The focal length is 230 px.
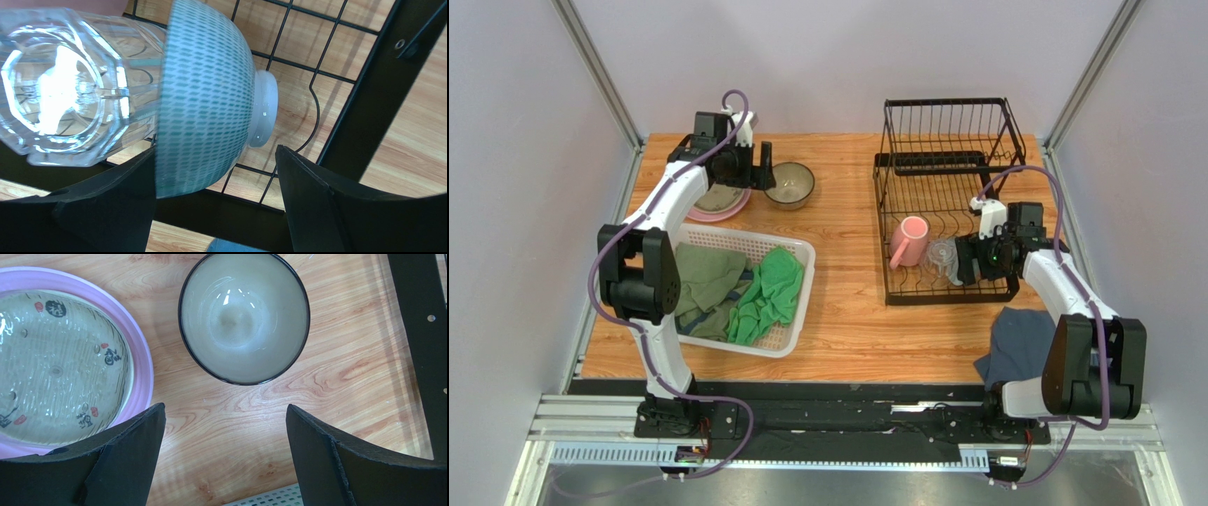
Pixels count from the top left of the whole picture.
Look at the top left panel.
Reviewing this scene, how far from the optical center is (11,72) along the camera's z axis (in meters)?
0.09

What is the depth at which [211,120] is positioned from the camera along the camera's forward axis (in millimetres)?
101

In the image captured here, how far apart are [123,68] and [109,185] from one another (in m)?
0.05

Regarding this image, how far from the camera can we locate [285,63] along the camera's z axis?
0.619ft

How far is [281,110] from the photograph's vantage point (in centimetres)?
20.1

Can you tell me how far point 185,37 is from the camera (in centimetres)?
9.5

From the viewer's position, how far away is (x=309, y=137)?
206mm

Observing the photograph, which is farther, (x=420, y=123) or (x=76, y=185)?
(x=420, y=123)

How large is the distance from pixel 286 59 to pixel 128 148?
16.3 cm

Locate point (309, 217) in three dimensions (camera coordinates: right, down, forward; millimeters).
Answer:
(37, 38, 93)

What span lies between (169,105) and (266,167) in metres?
0.15

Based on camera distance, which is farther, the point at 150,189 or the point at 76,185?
the point at 150,189

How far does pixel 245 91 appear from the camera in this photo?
0.11 m

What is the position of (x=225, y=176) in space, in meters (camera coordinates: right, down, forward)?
(0.005, 0.049, 0.213)

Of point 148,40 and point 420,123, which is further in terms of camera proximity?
point 420,123

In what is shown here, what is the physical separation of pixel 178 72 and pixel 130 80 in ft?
0.07

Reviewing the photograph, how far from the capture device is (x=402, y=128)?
0.20 m
